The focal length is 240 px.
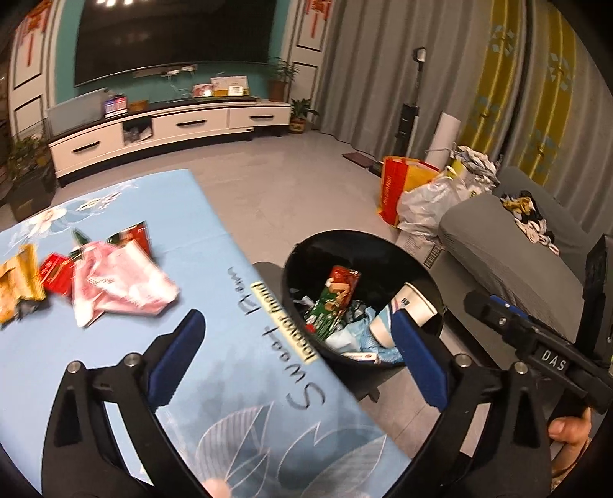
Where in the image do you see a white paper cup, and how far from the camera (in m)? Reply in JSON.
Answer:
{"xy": [414, 303], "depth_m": 0.279}

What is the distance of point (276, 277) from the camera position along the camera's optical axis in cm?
49.2

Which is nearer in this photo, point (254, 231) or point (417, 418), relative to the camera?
point (417, 418)

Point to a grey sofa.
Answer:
(510,253)

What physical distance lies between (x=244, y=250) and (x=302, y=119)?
190.2 centimetres

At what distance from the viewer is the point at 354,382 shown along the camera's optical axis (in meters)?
0.227

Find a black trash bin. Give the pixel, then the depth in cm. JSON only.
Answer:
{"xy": [307, 249], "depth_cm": 32.8}

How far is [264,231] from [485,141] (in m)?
1.638

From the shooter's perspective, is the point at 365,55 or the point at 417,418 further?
the point at 365,55

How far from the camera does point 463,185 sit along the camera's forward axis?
898mm

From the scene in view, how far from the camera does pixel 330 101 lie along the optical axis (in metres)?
2.203

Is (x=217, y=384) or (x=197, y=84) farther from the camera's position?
(x=197, y=84)

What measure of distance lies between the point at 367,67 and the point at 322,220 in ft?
5.755

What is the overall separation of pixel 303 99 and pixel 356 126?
626mm

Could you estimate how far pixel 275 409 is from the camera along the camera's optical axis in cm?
16.6

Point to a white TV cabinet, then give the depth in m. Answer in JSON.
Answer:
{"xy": [169, 130], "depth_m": 1.397}

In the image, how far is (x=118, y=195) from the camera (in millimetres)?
353

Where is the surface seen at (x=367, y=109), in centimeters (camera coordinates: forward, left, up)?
(190.6, -67.7, 130.2)

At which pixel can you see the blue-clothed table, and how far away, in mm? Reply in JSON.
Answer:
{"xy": [215, 291], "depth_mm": 248}

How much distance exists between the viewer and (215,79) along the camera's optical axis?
5.089 feet

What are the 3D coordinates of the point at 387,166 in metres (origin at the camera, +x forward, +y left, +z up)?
(1.105, -0.469, 0.409)

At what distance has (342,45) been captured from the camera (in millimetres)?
1736

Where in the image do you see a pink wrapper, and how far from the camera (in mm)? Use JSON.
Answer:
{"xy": [119, 284], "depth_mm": 182}
